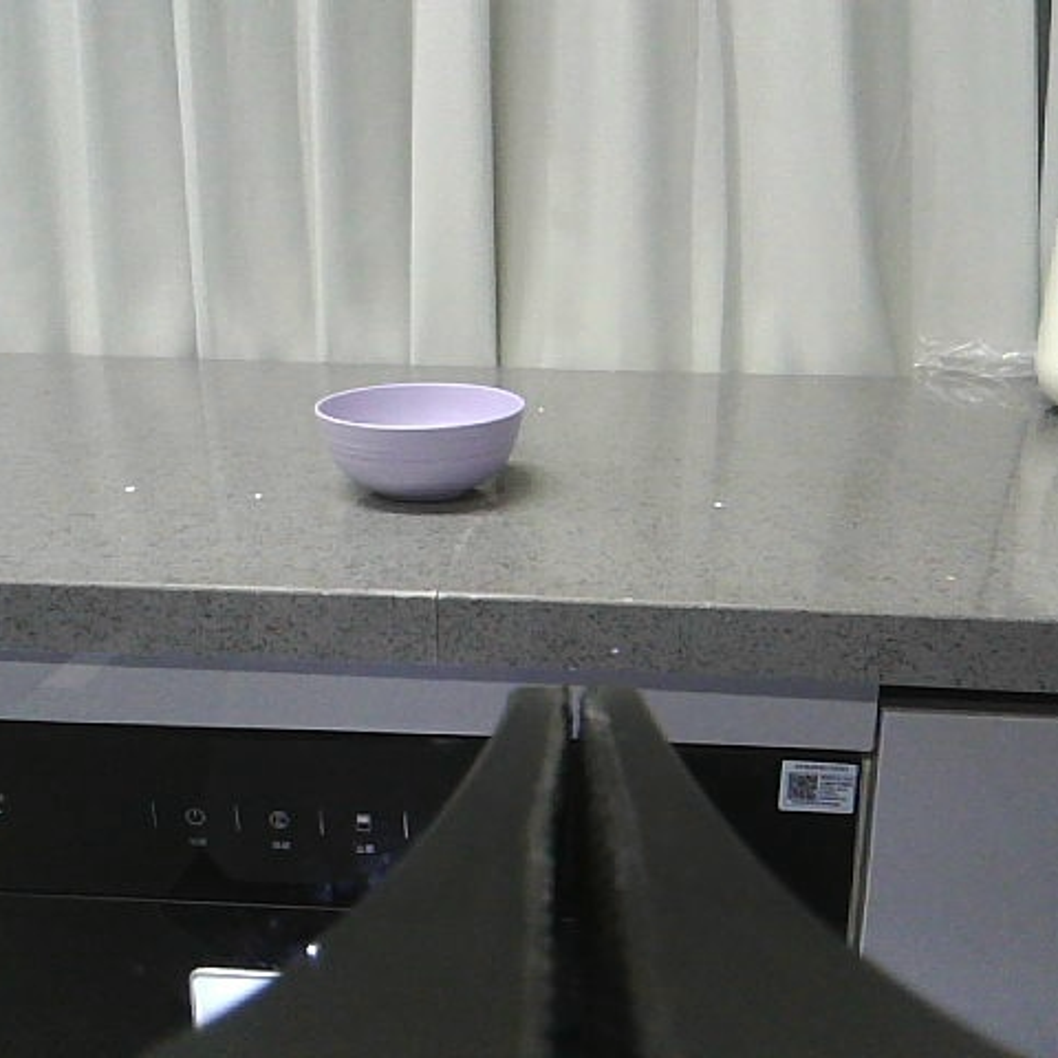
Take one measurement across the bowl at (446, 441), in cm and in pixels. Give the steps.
Physical span ≈ 11.4 cm
Opposite edges: (327, 441), (514, 441)
Span in the image = 514 − 327 = 187 px
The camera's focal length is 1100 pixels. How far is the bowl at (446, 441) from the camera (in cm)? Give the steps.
Distance = focal length × physical span ÷ span in the image = 1100 × 11.4 ÷ 187 = 67.1 cm
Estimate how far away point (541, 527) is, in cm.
65.3
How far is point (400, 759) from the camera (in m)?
0.60
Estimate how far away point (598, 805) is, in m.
0.10
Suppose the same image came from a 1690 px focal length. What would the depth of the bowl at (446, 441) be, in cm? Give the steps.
Distance = focal length × physical span ÷ span in the image = 1690 × 11.4 ÷ 187 = 103.0 cm
